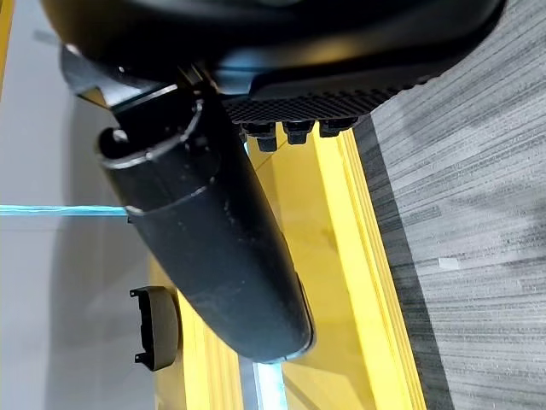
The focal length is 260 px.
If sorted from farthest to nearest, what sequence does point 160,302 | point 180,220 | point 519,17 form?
point 519,17
point 160,302
point 180,220

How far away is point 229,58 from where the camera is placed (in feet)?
0.168

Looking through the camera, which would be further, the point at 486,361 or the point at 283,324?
the point at 486,361

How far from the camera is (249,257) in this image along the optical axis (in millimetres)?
65

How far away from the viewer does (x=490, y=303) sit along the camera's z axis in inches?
23.98

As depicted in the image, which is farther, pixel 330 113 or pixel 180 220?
pixel 330 113

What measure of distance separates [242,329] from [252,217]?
0.124ft

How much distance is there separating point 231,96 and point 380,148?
897 mm

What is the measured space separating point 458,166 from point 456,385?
56.5cm

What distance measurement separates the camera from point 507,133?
592mm

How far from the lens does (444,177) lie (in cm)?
70.1

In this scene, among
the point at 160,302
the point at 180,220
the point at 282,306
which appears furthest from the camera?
the point at 160,302

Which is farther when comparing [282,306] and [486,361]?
[486,361]

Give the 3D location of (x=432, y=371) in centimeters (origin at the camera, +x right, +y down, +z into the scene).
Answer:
(43.6, 44.5, 70.7)

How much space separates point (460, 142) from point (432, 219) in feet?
0.689

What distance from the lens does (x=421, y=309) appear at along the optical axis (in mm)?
739

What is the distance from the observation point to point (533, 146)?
21.73 inches

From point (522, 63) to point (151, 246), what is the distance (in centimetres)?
84.1

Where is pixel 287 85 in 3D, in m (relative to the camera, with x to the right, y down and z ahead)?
(0.003, -0.028, 0.058)

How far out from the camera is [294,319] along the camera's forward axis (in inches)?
3.28

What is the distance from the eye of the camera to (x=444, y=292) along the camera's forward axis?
691mm

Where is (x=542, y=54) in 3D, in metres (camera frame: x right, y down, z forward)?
(0.573, -0.332, 0.537)

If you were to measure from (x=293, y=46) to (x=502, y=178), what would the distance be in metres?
0.761
